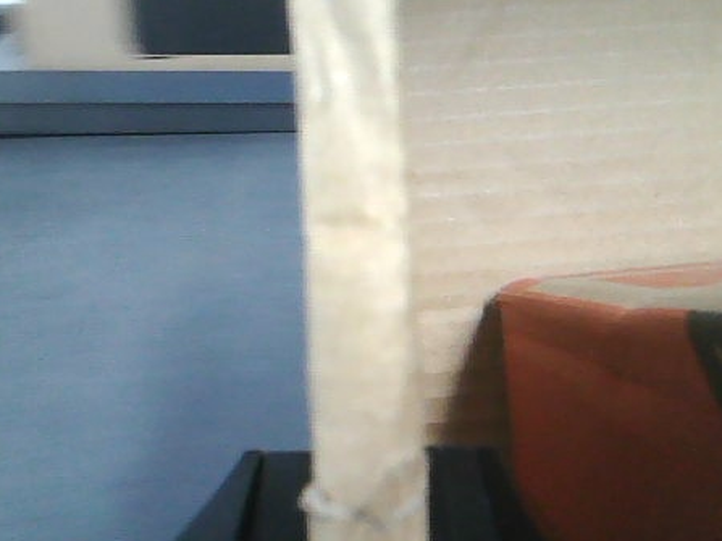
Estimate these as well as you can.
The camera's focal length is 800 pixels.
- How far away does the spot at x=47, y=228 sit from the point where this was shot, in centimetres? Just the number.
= 79.2
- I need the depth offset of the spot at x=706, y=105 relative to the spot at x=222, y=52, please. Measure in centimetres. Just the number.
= -60.7
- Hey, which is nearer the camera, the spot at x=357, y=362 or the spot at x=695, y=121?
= spot at x=357, y=362
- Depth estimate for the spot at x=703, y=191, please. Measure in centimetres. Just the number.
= 25.1
